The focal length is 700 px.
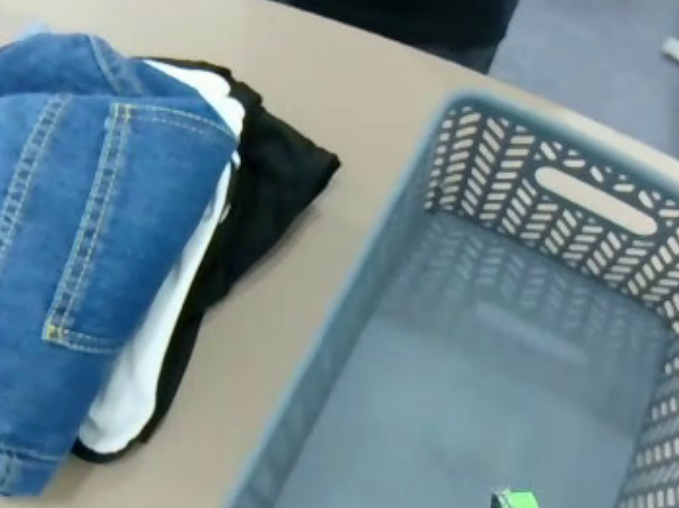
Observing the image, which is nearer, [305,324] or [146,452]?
[146,452]

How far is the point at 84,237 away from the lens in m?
0.334

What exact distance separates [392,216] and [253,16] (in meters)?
0.302

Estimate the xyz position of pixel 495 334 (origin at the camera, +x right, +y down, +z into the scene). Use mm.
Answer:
(105, 53, 466)

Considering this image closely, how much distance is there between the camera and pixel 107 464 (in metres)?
0.419

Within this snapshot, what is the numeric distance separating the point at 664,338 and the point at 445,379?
0.170 m

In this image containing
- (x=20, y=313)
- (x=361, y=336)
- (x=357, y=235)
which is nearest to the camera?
(x=20, y=313)

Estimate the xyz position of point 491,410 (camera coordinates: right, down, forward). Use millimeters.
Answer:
(99, 100, 443)

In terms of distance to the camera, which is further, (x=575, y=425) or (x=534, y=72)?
(x=534, y=72)

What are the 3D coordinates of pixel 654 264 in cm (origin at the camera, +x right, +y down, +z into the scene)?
(21.1, 0.3, 44.3)

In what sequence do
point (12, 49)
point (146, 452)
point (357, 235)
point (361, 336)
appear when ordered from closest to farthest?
point (12, 49) < point (146, 452) < point (361, 336) < point (357, 235)

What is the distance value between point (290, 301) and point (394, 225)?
0.354ft

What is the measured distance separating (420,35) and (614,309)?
15.02 inches

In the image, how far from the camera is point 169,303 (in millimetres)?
404

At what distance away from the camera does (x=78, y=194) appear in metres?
0.340

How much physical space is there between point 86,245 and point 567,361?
1.041ft

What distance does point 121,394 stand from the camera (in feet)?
1.324

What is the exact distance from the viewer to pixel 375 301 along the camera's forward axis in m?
0.454

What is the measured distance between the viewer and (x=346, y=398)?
0.442 metres

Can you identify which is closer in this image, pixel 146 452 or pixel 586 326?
pixel 146 452

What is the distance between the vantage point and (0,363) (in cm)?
32.0

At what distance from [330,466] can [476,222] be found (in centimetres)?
20.1

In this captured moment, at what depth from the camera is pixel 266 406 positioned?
0.442 meters
